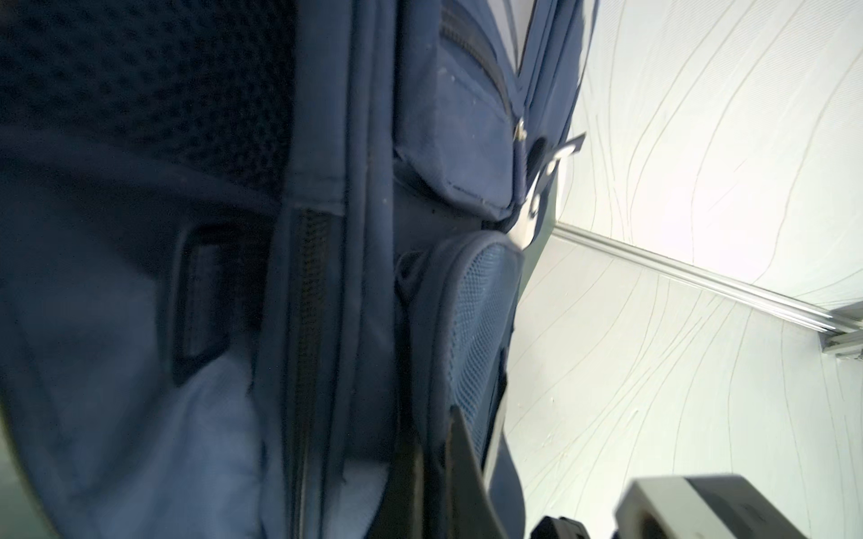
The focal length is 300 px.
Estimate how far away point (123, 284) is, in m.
0.06
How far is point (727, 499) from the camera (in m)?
0.11
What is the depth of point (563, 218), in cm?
79.3
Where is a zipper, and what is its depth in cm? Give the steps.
Position in the image: (313, 219)
Opposite edges: (307, 478), (314, 211)
Size in the image = √((314 - 307)² + (478 - 211)²) = 267 px
True size ≈ 6.6 cm
Depth = focal length · true size / size in the image = 300 · 6.6 / 267 = 7.4 cm
